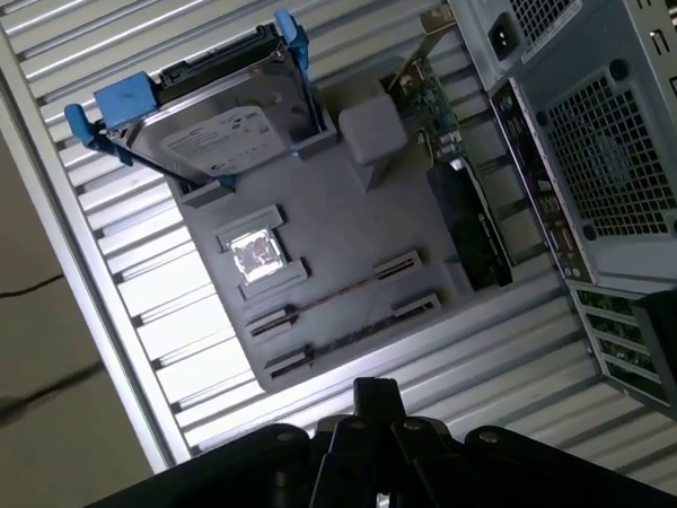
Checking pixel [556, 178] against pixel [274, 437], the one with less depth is pixel [274, 437].
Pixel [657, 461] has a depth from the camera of 36.6 centimeters.
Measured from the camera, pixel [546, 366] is 36.6 centimeters away.
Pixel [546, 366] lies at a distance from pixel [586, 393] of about 4.1 centimeters.
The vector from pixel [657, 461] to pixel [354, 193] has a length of 33.7 centimeters.
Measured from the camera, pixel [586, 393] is 36.5 centimeters away.
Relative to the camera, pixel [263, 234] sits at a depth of 35.0 centimeters.
